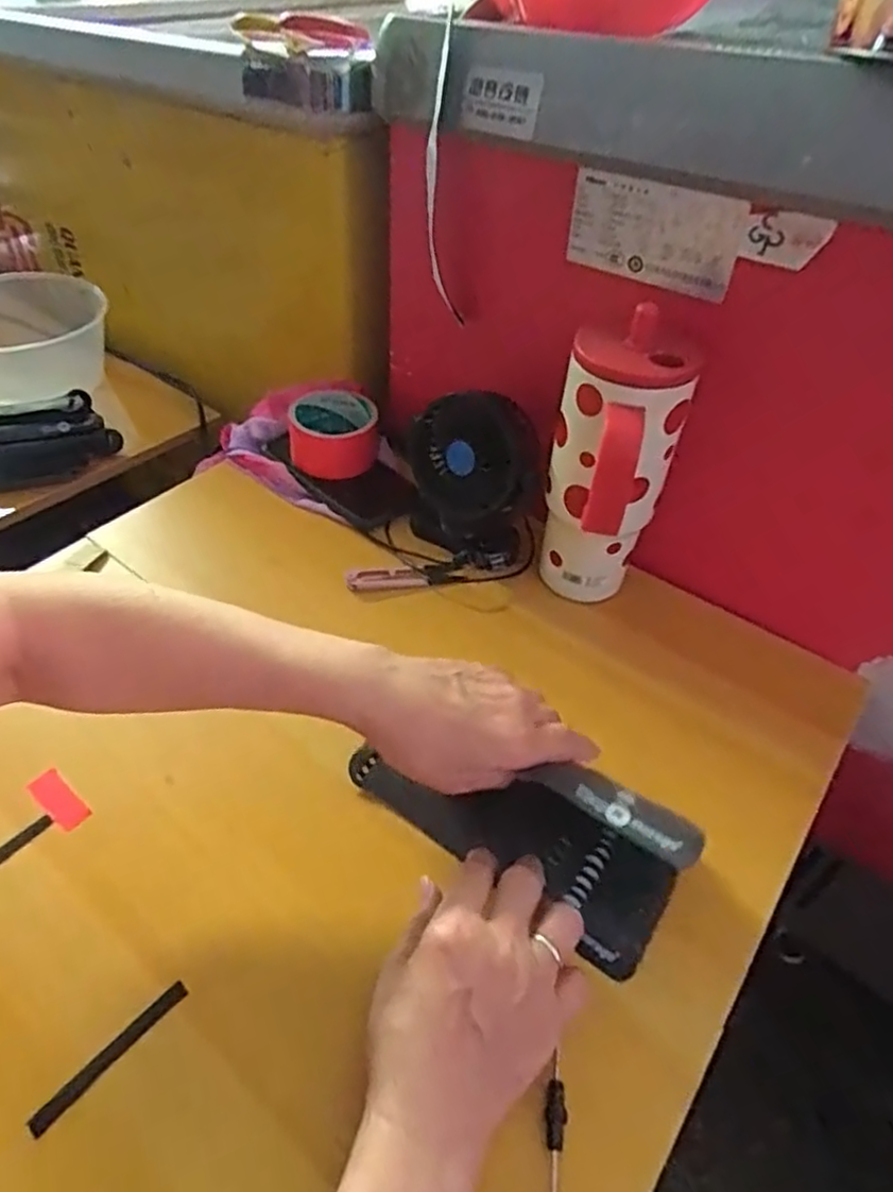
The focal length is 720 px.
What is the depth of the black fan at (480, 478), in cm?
62.3
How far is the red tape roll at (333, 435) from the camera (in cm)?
71.4
